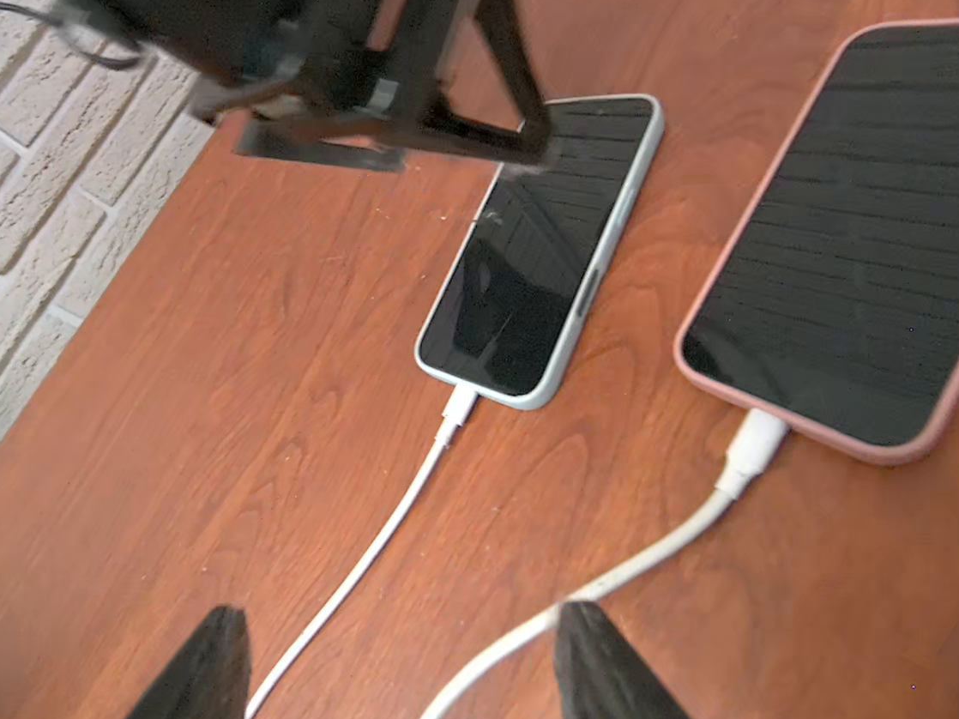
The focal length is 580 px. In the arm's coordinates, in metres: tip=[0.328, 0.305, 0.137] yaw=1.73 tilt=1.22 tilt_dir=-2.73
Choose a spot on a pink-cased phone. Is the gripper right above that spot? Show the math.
Pink-cased phone: pixel (895, 233)
Spot straight below the gripper: (632, 716)
Error right in the picture ≈ 0.116 m
Error up in the picture ≈ 0.117 m
Picture right, in the arm's axes = (cos(yaw), sin(yaw)) = (cos(1.73), sin(1.73)) = (-0.159, 0.987)
Picture up, in the arm's axes = (-sin(yaw), cos(yaw)) = (-0.987, -0.159)
Move = error right × picture right + error up × picture up = 0.116 × (-0.159, 0.987) + 0.117 × (-0.987, -0.159) = (-0.134, 0.096) m
Target = tip + move = (0.328, 0.305) + (-0.134, 0.096) = (0.194, 0.401) m
Distance to move = √((-0.134)² + 0.096²) = 0.165 m
Lined up (within 0.02 m)? 0.165 ≥ 0.02, so no
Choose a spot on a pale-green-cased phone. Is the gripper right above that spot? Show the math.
Pale-green-cased phone: pixel (539, 242)
Spot straight below the gripper: (632, 716)
Error right in the picture ≈ 0.000 m
Error up in the picture ≈ 0.176 m
Picture right, in the arm's axes = (cos(yaw), sin(yaw)) = (cos(1.73), sin(1.73)) = (-0.159, 0.987)
Picture up, in the arm's axes = (-sin(yaw), cos(yaw)) = (-0.987, -0.159)
Move = error right × picture right + error up × picture up = 0.000 × (-0.159, 0.987) + 0.176 × (-0.987, -0.159) = (-0.174, -0.028) m
Target = tip + move = (0.328, 0.305) + (-0.174, -0.028) = (0.154, 0.277) m
Distance to move = √((-0.174)² + (-0.028)²) = 0.176 m
Lined up (within 0.02 m)? 0.176 ≥ 0.02, so no
